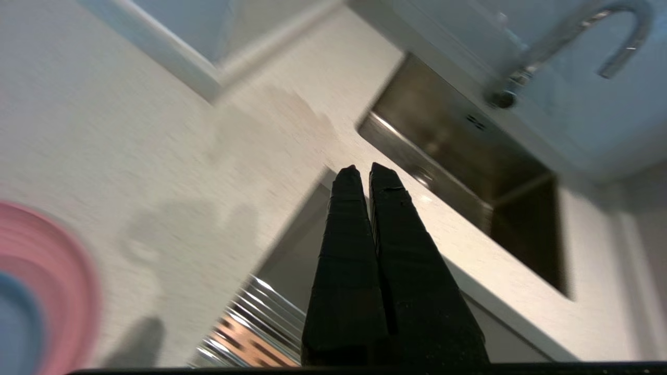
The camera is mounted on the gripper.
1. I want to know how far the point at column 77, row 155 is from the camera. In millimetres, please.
350 mm
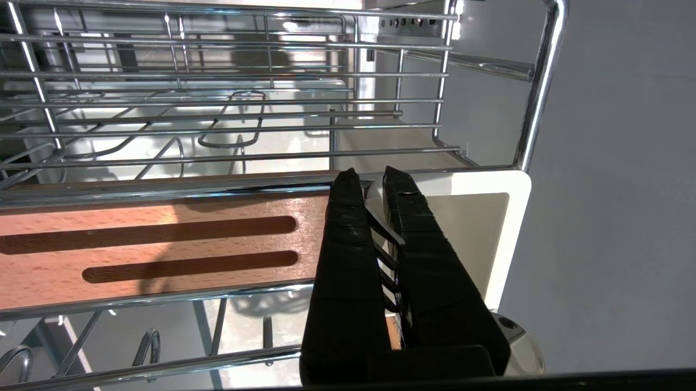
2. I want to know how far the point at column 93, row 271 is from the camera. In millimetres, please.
135 mm
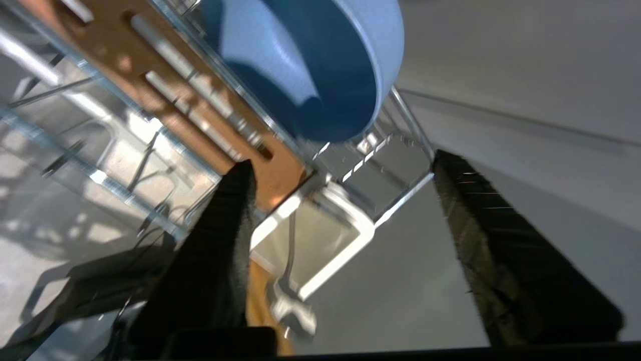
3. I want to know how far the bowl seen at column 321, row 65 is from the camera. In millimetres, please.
200 mm
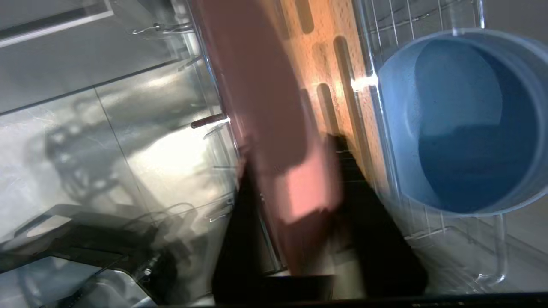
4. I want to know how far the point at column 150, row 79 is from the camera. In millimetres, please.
697 mm
